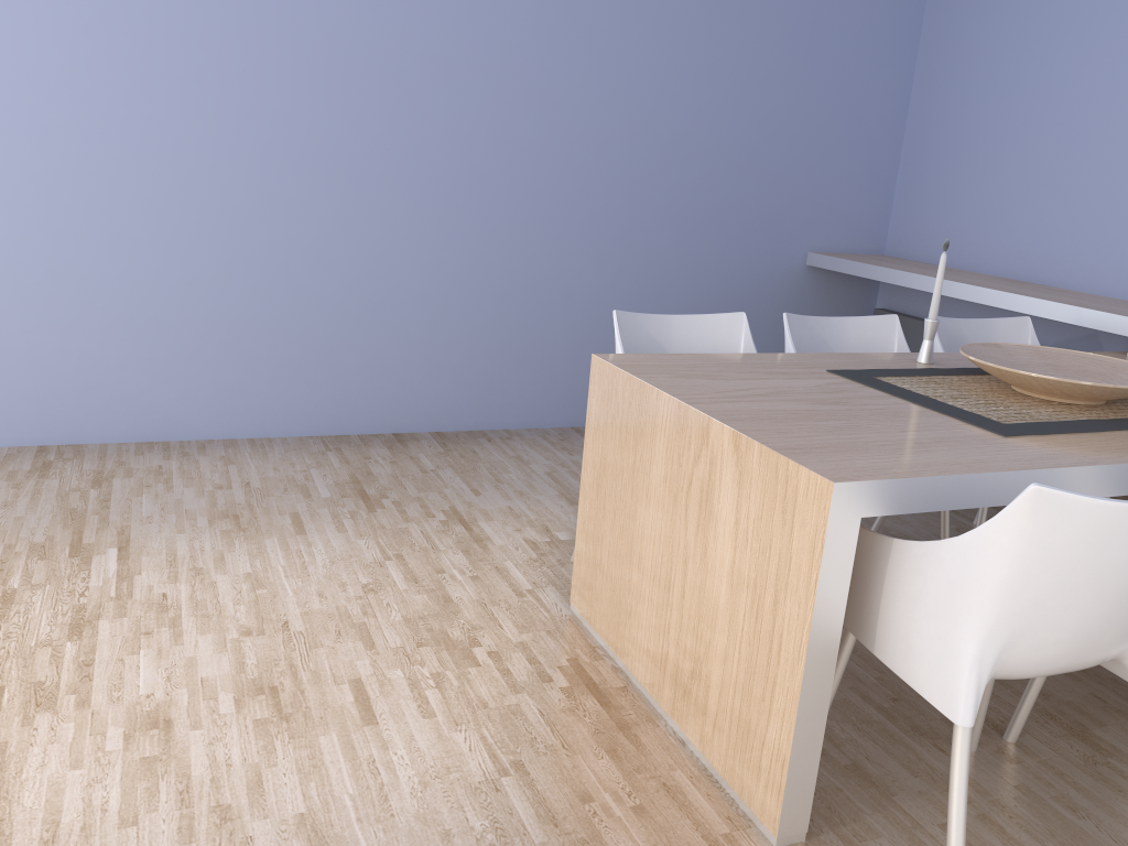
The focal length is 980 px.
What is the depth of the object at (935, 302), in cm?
271.7
